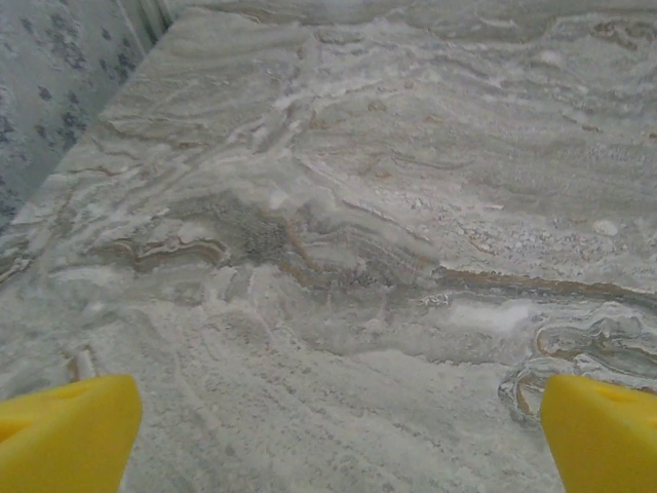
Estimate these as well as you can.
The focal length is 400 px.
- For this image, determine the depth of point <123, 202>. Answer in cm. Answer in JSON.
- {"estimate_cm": 26.0}
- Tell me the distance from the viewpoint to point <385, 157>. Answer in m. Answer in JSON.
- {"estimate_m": 0.255}
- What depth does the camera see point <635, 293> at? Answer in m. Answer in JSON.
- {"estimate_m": 0.177}
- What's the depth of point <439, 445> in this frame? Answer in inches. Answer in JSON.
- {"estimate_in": 5.9}
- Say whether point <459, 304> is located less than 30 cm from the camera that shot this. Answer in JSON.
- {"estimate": true}
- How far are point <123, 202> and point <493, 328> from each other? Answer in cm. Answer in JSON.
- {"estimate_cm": 23.2}
